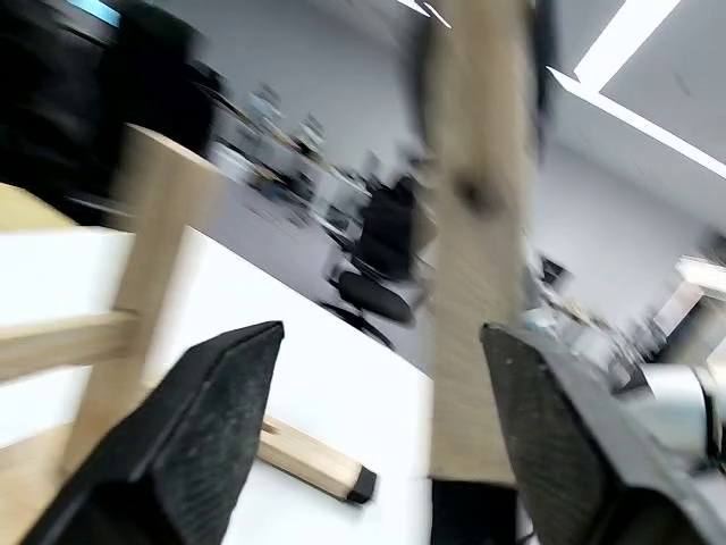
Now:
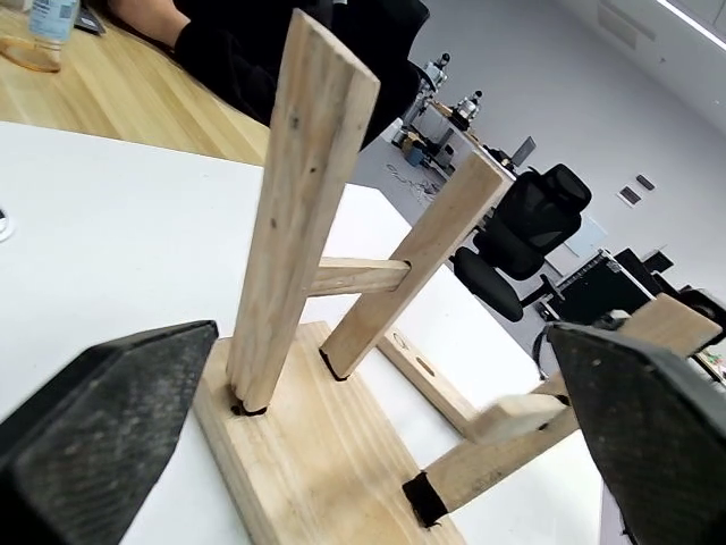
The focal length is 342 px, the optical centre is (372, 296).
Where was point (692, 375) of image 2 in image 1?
on the gripper
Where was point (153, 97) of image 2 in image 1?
out of view
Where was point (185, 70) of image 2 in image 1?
out of view
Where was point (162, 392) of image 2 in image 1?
on the gripper
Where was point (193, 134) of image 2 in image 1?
out of view
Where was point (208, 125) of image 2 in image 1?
out of view
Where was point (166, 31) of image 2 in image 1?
out of view
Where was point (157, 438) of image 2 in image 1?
on the gripper
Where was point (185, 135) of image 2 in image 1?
out of view
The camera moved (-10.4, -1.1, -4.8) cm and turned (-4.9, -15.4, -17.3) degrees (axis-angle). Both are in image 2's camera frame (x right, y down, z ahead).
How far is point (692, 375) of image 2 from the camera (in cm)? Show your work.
In image 1: it moves with the camera, so can't triangulate
Depth by eye ≈ 5.9 cm
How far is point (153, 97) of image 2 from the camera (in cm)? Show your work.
In image 1: out of view, so can't triangulate
Depth by eye ≈ 51.6 cm
